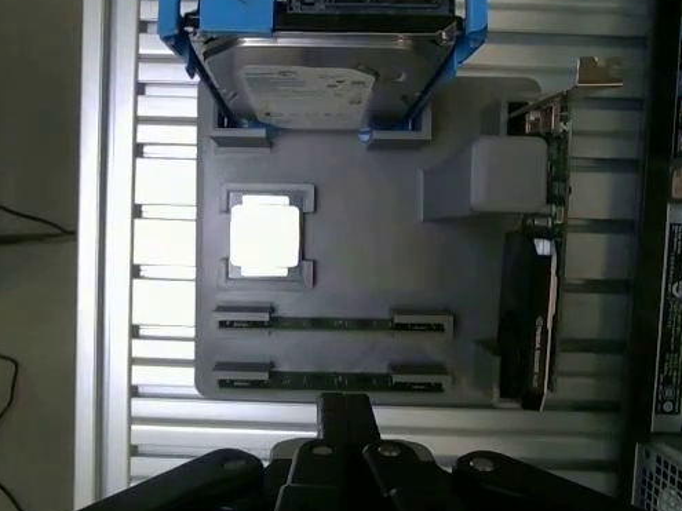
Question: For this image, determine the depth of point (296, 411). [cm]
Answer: Roughly 35.8 cm from the viewpoint.

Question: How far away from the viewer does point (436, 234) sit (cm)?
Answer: Point (436, 234) sits about 34.7 cm away.

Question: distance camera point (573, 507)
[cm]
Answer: Approximately 9.1 cm.

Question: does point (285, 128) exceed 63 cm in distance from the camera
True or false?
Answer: False.

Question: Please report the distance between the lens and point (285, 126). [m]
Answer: That's 0.324 m.

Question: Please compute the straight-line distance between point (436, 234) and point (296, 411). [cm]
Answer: The distance is about 14.6 cm.

